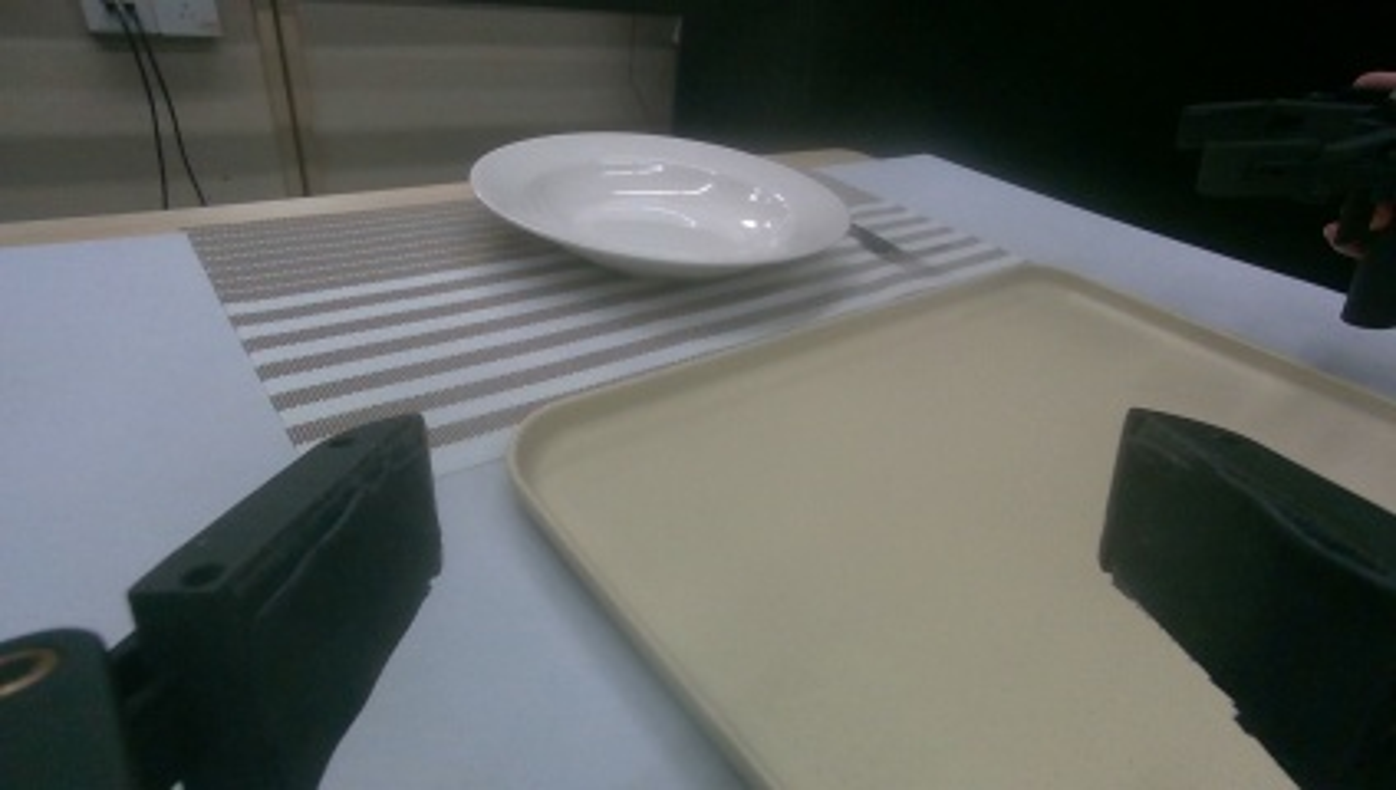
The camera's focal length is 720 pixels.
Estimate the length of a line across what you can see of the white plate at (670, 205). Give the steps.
Real size ≈ 20.3 cm
Opposite edges: (477, 195), (848, 216)
Size in pixels = √((848 - 477)² + (216 - 195)²) = 372 px
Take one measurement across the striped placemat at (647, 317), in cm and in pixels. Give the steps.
Real size ≈ 33.5 cm
Opposite edges: (251, 357), (916, 290)
Size in pixels = √((916 - 251)² + (357 - 290)²) = 668 px
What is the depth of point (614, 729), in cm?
17.1
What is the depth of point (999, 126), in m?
0.95
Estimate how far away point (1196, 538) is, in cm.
7.5
